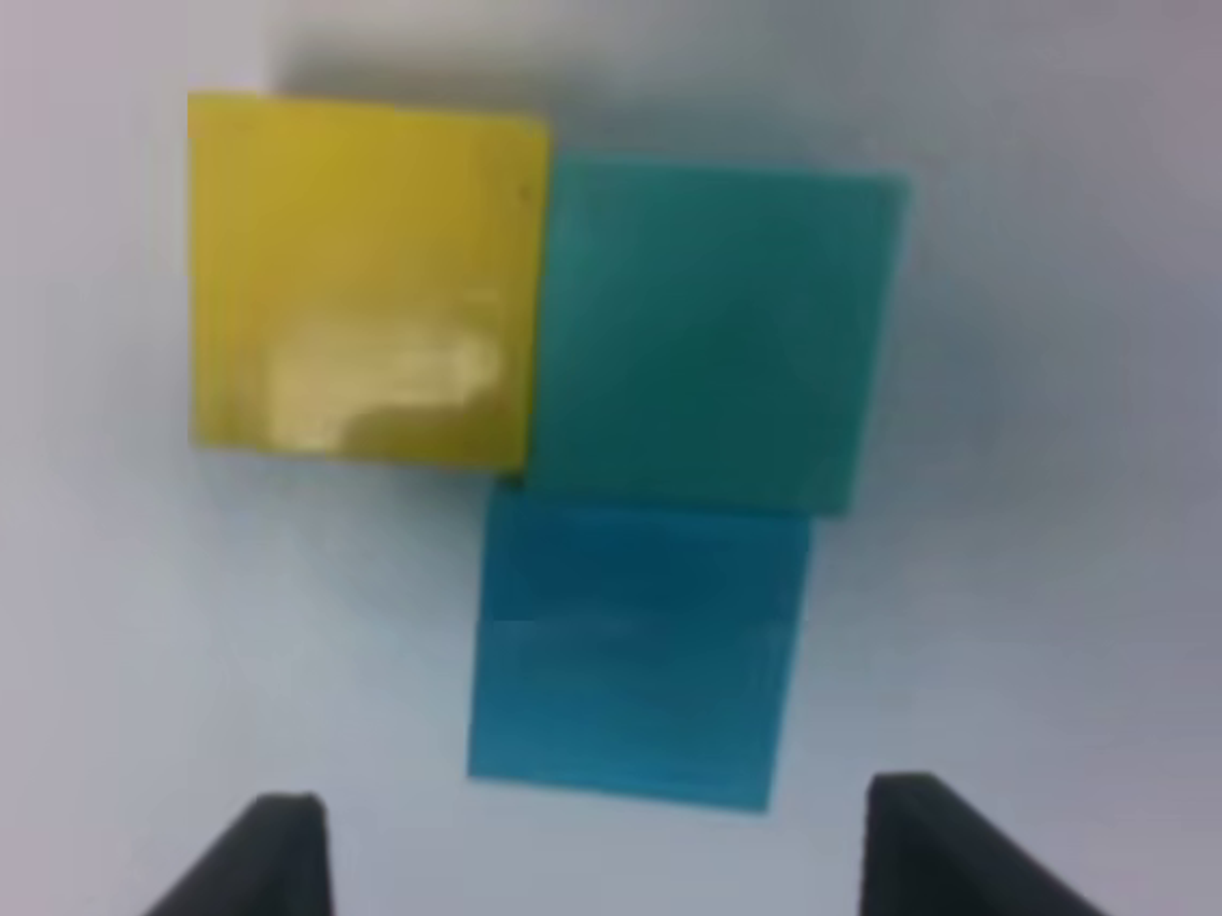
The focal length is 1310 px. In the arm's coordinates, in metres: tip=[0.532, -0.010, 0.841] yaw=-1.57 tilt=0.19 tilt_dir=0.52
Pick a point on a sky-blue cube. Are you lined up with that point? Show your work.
Sky-blue cube: at (636, 649)
Going straight down, the gripper lands at: (578, 685)
Error right in the picture: about 0.007 m
Error up in the picture: about 0.005 m
Picture right, in the arm's axes = (cos(yaw), sin(yaw)) = (cos(-1.57), sin(-1.57)) = (0.001, -1.000)
Picture up, in the arm's axes = (-sin(yaw), cos(yaw)) = (1.000, 0.001)
Move = error right * picture right + error up * picture up = 0.007 * (0.001, -1.000) + 0.005 * (1.000, 0.001) = (0.005, -0.007) m
New position = tip + move = (0.532, -0.010) + (0.005, -0.007) = (0.537, -0.017) m
Length of the move = sqrt(0.005^2 + (-0.007)^2) = 0.009 m
Lined up (within 0.02 m)? 0.009 < 0.02, so yes
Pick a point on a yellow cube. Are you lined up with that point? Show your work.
Yellow cube: at (367, 281)
Going straight down, the gripper lands at: (578, 685)
Error right in the picture: about -0.025 m
Error up in the picture: about 0.048 m
Picture right, in the arm's axes = (cos(yaw), sin(yaw)) = (cos(-1.57), sin(-1.57)) = (0.001, -1.000)
Picture up, in the arm's axes = (-sin(yaw), cos(yaw)) = (1.000, 0.001)
Move = error right * picture right + error up * picture up = -0.025 * (0.001, -1.000) + 0.048 * (1.000, 0.001) = (0.048, 0.025) m
New position = tip + move = (0.532, -0.010) + (0.048, 0.025) = (0.580, 0.015) m
Length of the move = sqrt(0.048^2 + 0.025^2) = 0.054 m
Lined up (within 0.02 m)? 0.054 >= 0.02, so no
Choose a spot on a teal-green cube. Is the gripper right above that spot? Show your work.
Teal-green cube: at (712, 335)
Going straight down, the gripper lands at: (578, 685)
Error right in the picture: about 0.014 m
Error up in the picture: about 0.043 m
Picture right, in the arm's axes = (cos(yaw), sin(yaw)) = (cos(-1.57), sin(-1.57)) = (0.001, -1.000)
Picture up, in the arm's axes = (-sin(yaw), cos(yaw)) = (1.000, 0.001)
Move = error right * picture right + error up * picture up = 0.014 * (0.001, -1.000) + 0.043 * (1.000, 0.001) = (0.043, -0.014) m
New position = tip + move = (0.532, -0.010) + (0.043, -0.014) = (0.575, -0.024) m
Length of the move = sqrt(0.043^2 + (-0.014)^2) = 0.045 m
Lined up (within 0.02 m)? 0.045 >= 0.02, so no
